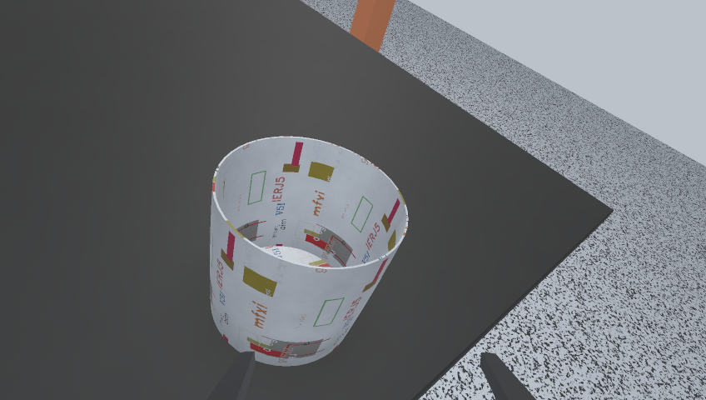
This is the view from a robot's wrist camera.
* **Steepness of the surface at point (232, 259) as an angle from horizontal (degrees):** 88
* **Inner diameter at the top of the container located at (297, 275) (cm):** 13.6
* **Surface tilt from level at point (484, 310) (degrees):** 0
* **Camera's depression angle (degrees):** 38
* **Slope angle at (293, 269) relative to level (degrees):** 89
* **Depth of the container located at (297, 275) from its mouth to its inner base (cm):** 12.4
